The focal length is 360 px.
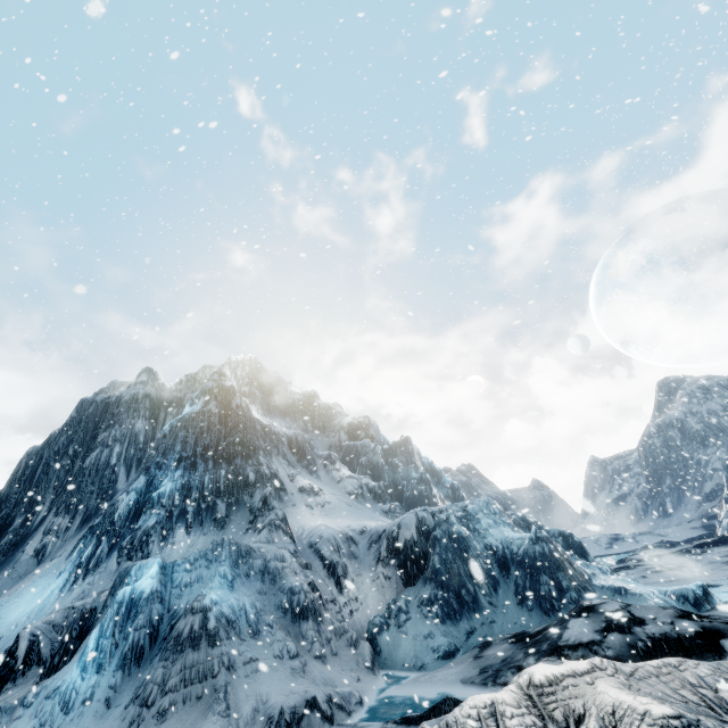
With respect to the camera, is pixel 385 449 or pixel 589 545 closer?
pixel 385 449

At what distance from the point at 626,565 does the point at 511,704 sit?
2723cm

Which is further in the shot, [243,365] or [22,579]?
[243,365]

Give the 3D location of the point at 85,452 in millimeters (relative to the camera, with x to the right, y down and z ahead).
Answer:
(-23889, 7572, 31266)

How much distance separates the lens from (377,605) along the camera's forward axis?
14297mm

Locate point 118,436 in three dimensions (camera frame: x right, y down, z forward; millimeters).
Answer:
(-21508, 6338, 31938)

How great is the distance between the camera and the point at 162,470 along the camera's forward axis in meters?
23.5

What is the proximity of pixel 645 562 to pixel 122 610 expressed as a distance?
1356 inches

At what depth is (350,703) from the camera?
8898 mm

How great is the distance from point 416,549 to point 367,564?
7.67 ft

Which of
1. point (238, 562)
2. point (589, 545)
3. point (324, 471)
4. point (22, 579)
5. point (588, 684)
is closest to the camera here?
point (588, 684)

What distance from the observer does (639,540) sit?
176 ft

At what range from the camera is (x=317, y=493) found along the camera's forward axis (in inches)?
1072

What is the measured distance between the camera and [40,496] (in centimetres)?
2770

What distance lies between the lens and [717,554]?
24625mm

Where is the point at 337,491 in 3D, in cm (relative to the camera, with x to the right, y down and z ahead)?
(-214, 1025, 2916)

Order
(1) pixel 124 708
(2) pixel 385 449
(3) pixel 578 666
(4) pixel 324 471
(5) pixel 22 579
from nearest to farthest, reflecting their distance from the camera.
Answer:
(3) pixel 578 666 → (1) pixel 124 708 → (5) pixel 22 579 → (4) pixel 324 471 → (2) pixel 385 449

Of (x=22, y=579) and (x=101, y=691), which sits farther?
(x=22, y=579)

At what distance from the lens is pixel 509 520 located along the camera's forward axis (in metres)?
18.0

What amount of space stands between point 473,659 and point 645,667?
27.2ft

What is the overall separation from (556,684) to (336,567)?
1272cm

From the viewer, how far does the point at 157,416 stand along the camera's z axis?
121 feet

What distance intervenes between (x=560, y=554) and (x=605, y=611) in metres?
4.81
